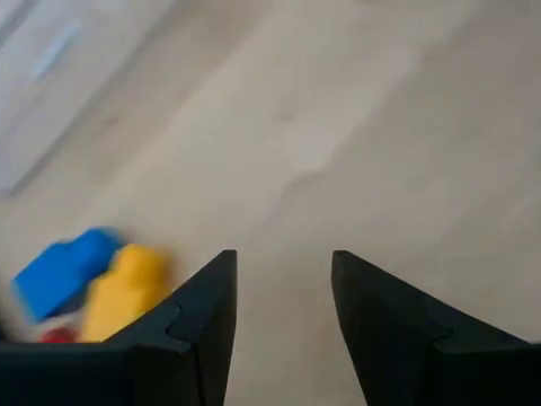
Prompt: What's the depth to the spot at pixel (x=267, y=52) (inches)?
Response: 8.9

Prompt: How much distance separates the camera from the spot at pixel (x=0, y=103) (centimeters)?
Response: 25.7

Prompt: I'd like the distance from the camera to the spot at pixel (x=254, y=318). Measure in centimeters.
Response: 20.8

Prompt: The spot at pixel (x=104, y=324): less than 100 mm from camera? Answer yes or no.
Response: no

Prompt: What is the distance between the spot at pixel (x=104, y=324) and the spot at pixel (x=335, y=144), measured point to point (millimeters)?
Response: 164

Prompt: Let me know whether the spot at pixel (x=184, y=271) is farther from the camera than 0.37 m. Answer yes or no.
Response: no

